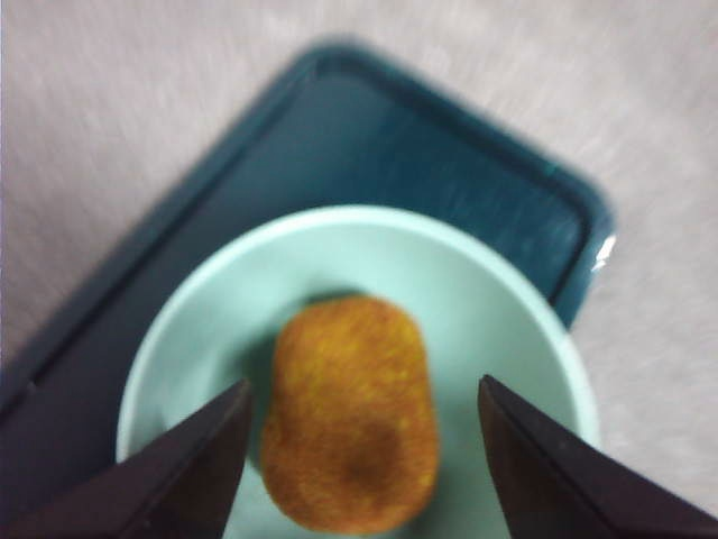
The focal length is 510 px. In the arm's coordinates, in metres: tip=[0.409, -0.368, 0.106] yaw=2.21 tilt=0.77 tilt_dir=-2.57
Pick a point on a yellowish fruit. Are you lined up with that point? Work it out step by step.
Yellowish fruit: at (350, 427)
Where the gripper would land if lowered vertically: (365, 408)
Error right in the picture ≈ -0.004 m
Error up in the picture ≈ -0.004 m
Picture right, in the arm's axes = (cos(yaw), sin(yaw)) = (cos(2.21), sin(2.21)) = (-0.597, 0.803)
Picture up, in the arm's axes = (-sin(yaw), cos(yaw)) = (-0.803, -0.597)
Move = error right · picture right + error up · picture up = -0.004 · (-0.597, 0.803) + (-0.004) · (-0.803, -0.597) = (0.006, -0.001) m
Goal = tip + move = (0.409, -0.368) + (0.006, -0.001) = (0.415, -0.369) m
Distance to move = √(0.006² + (-0.001)²) = 0.006 m
Lined up (within 0.02 m)? 0.006 < 0.02, so yes
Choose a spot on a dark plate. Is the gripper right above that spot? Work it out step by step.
Dark plate: at (426, 157)
Where the gripper would land if lowered vertically: (365, 408)
Error right in the picture ≈ 0.030 m
Error up in the picture ≈ 0.118 m
Picture right, in the arm's axes = (cos(yaw), sin(yaw)) = (cos(2.21), sin(2.21)) = (-0.597, 0.803)
Picture up, in the arm's axes = (-sin(yaw), cos(yaw)) = (-0.803, -0.597)
Move = error right · picture right + error up · picture up = 0.030 · (-0.597, 0.803) + 0.118 · (-0.803, -0.597) = (-0.113, -0.046) m
Goal = tip + move = (0.409, -0.368) + (-0.113, -0.046) = (0.296, -0.414) m
Distance to move = √((-0.113)² + (-0.046)²) = 0.122 m
Lined up (within 0.02 m)? 0.122 ≥ 0.02, so no
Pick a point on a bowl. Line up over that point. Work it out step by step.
Bowl: at (516, 326)
Where the gripper would land if lowered vertically: (365, 408)
Error right in the picture ≈ 0.045 m
Error up in the picture ≈ 0.024 m
Picture right, in the arm's axes = (cos(yaw), sin(yaw)) = (cos(2.21), sin(2.21)) = (-0.597, 0.803)
Picture up, in the arm's axes = (-sin(yaw), cos(yaw)) = (-0.803, -0.597)
Move = error right · picture right + error up · picture up = 0.045 · (-0.597, 0.803) + 0.024 · (-0.803, -0.597) = (-0.046, 0.022) m
Goal = tip + move = (0.409, -0.368) + (-0.046, 0.022) = (0.363, -0.346) m
Distance to move = √((-0.046)² + 0.022²) = 0.051 m
Lined up before the move (within 0.02 m)? 0.051 ≥ 0.02, so no
